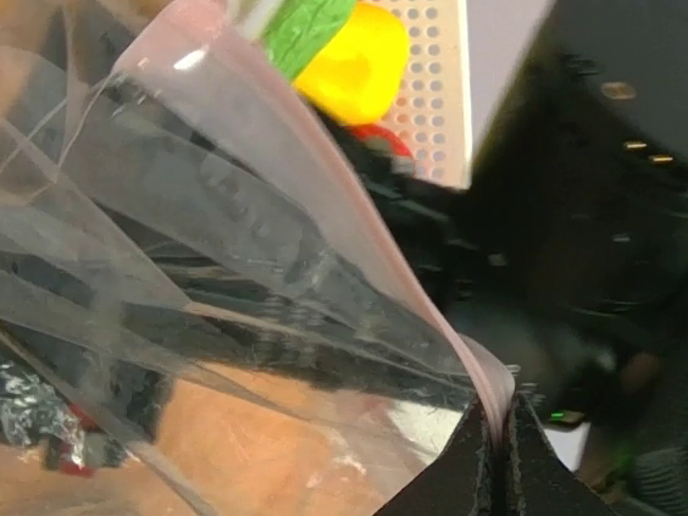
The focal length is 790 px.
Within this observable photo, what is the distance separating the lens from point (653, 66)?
5.16 inches

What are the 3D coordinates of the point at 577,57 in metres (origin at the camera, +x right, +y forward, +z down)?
(0.039, 0.128, -0.033)

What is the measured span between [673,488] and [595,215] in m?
0.068

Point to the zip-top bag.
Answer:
(78, 229)

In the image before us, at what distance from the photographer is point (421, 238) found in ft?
0.580

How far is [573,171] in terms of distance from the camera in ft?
0.450

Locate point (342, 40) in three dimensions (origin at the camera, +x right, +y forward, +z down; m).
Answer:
(0.001, 0.449, -0.118)

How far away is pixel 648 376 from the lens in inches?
6.95

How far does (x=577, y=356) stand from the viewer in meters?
0.180

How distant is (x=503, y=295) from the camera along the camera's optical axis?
0.173 meters

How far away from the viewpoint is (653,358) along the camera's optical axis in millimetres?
175

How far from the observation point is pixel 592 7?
135 millimetres

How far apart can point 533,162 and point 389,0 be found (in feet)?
1.360

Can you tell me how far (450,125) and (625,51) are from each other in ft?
1.354

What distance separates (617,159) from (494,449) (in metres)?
0.053
